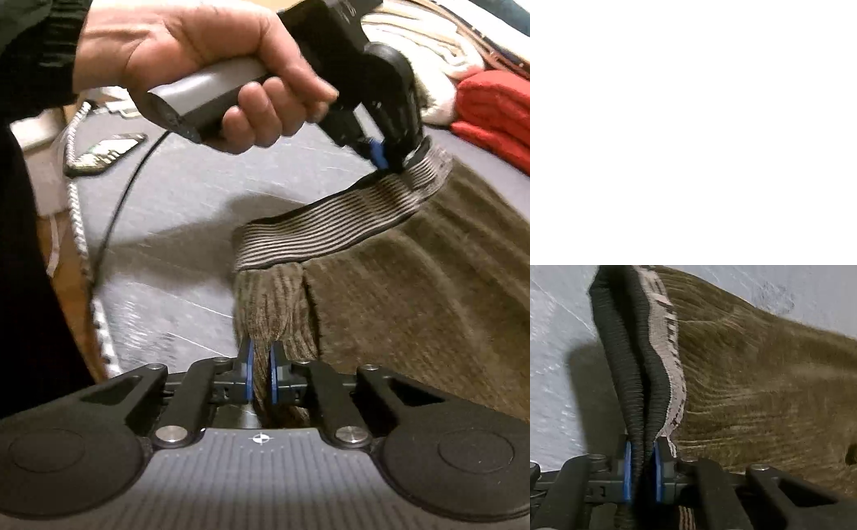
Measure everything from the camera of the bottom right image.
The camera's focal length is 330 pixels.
(1) What's the depth to the spot at pixel (x=572, y=494) in millimetres?
Solution: The depth is 78 mm.
(2) whether the black elastic waistband at (x=634, y=351) is farther from the viewer than the spot at pixel (x=694, y=476)
Solution: Yes.
(3) Estimate the distance that separates the spot at pixel (x=607, y=394) and the black elastic waistband at (x=634, y=351). Give it in millimetres.
Solution: Roughly 92 mm.
(4) How far away from the viewer does the spot at pixel (x=784, y=523) sit in millimetres?
Solution: I'd estimate 71 mm.
